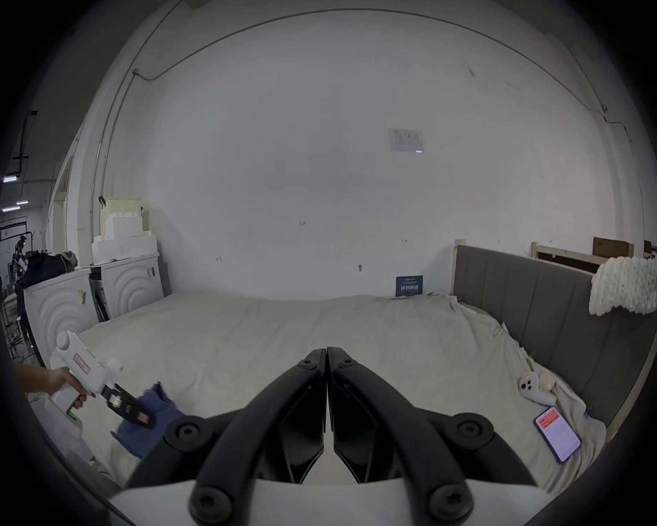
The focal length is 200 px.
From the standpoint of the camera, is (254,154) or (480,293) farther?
(254,154)

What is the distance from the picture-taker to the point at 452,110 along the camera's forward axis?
0.94 meters

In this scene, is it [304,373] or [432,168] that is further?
[432,168]

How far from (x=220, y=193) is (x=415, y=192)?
129.8 cm

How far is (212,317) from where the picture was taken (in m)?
0.90

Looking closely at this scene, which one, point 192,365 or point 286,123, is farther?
point 286,123

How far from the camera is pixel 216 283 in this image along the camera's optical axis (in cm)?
132.5

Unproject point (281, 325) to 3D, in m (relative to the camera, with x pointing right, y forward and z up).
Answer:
(-0.212, 0.846, -0.279)

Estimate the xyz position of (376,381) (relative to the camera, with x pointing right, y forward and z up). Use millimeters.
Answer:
(20, 70, -48)

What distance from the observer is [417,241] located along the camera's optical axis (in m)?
1.13

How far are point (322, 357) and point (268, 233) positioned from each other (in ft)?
3.98

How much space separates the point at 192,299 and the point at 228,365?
0.87 m

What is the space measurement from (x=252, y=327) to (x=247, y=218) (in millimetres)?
737

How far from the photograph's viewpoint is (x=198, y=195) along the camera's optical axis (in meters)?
1.24

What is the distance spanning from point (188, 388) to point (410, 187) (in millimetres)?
1398

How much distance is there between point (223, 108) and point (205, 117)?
0.18 metres

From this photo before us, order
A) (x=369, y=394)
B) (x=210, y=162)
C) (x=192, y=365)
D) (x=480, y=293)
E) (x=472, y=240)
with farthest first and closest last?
(x=210, y=162)
(x=472, y=240)
(x=480, y=293)
(x=192, y=365)
(x=369, y=394)

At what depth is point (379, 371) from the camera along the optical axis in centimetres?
50.4

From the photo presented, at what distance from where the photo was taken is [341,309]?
1001 mm

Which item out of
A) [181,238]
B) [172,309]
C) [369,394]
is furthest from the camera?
[181,238]

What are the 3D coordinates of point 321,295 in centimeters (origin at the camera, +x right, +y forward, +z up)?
(-4.2, 124.5, -20.9)

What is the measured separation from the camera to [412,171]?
3.497ft

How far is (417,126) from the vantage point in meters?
1.01
